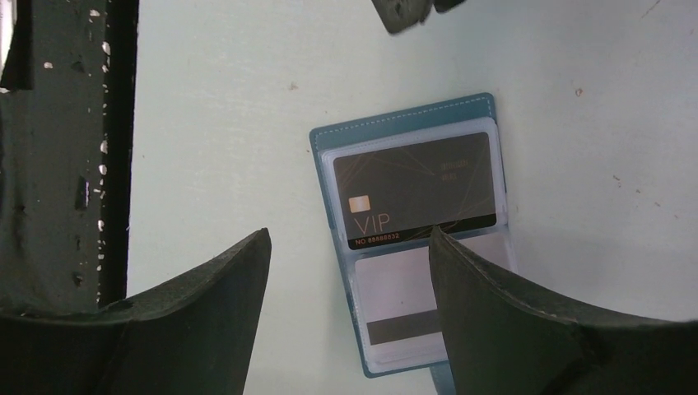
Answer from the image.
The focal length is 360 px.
Please tell me how long the dark grey credit card at pixel (415, 187) is. Answer in inches. Answer: roughly 3.4 in
What width must the gripper clear to close on the dark grey credit card at pixel (415, 187) in inches? Answer: roughly 2.0 in
